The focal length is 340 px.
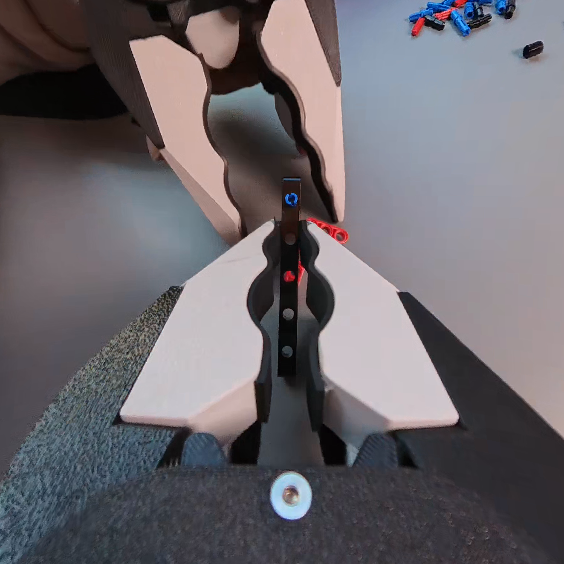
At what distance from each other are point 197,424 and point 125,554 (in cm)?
2.1

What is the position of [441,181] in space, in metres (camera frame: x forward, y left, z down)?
(0.178, -0.086, -0.055)

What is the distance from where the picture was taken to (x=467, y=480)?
57mm

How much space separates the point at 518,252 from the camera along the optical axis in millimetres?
156

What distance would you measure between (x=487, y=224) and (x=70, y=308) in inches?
8.84

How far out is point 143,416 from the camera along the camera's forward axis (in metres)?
0.07

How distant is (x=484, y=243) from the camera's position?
0.16 m

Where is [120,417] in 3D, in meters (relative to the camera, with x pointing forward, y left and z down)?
(0.067, 0.030, 0.025)

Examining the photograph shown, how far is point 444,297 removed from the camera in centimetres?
15.6

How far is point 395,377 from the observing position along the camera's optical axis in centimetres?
7.2

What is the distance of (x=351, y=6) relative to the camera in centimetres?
25.2

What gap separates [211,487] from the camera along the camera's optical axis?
0.05 m

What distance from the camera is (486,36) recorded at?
0.21 metres

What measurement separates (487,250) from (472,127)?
0.08 metres

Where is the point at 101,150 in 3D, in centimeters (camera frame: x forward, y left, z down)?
(24.2, 12.8, -9.4)

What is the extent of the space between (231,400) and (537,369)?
13.2 cm
